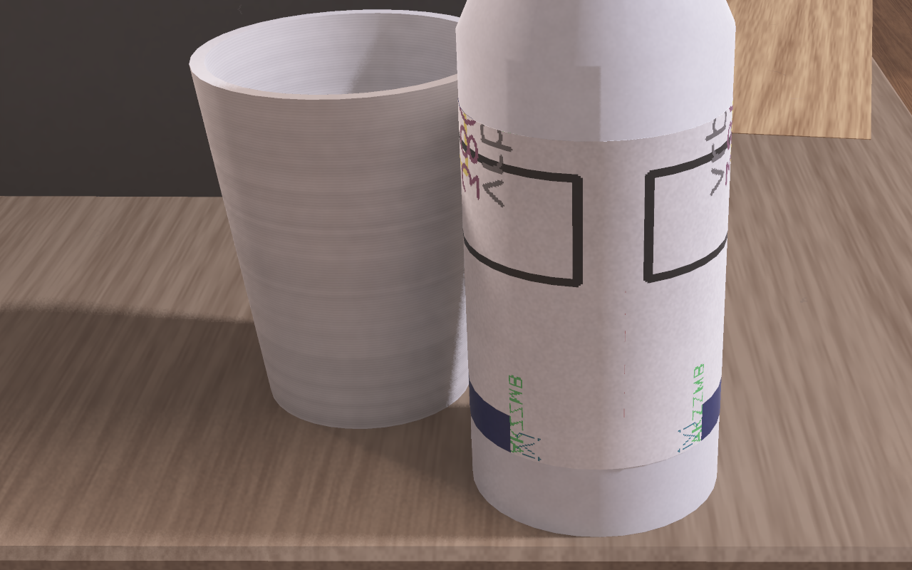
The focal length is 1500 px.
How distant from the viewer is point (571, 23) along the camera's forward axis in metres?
0.246

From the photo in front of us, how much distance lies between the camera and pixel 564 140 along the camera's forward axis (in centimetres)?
25.2

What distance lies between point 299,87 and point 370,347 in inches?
2.61

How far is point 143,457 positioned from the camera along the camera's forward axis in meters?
0.317

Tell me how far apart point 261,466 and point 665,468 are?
3.37 inches

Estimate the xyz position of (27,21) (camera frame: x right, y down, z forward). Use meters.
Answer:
(-0.124, -0.076, 0.435)

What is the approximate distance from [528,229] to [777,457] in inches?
3.29

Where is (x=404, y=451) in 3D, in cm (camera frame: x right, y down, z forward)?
(-1.1, 3.5, 31.5)

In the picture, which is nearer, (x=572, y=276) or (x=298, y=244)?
(x=572, y=276)

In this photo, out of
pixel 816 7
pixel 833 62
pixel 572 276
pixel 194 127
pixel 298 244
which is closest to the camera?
pixel 572 276

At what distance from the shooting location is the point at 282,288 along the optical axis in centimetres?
31.0

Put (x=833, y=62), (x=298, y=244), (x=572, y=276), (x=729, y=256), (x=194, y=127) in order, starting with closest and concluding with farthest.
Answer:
1. (x=572, y=276)
2. (x=298, y=244)
3. (x=729, y=256)
4. (x=194, y=127)
5. (x=833, y=62)

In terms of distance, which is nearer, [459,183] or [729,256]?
[459,183]

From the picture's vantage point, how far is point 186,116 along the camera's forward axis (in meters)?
0.442

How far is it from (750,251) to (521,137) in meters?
0.162

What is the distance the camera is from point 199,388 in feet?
1.127

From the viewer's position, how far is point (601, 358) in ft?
0.879

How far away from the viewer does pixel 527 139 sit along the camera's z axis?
254mm

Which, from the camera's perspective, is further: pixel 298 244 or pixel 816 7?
pixel 816 7

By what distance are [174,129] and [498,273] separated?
201mm

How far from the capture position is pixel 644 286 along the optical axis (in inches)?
10.36

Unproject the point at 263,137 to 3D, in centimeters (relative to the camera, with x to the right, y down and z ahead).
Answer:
(-3.7, -2.9, 29.1)
